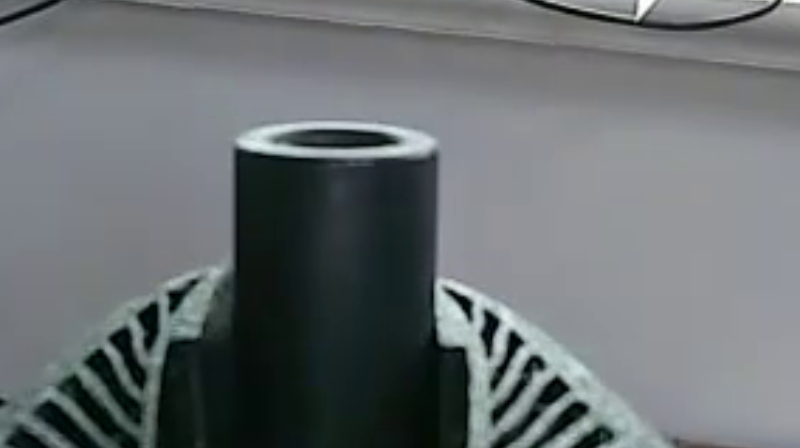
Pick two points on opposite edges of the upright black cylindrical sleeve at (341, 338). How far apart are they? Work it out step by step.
Real size ≈ 2.0 cm
Edge pixels: (236, 336), (436, 340)
Size in the image = √((436 - 236)² + (340 - 336)²) = 200 px
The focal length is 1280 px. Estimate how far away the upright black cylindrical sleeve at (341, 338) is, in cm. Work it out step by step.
Distance = focal length · real size / size in the image = 1280 · 2.0 / 200 = 12.8 cm
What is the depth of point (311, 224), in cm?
12.1
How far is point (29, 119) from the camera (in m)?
0.562
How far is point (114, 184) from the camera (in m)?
0.566
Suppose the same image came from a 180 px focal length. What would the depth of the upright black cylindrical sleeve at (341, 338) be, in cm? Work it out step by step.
Distance = focal length · real size / size in the image = 180 · 2.0 / 200 = 1.8 cm
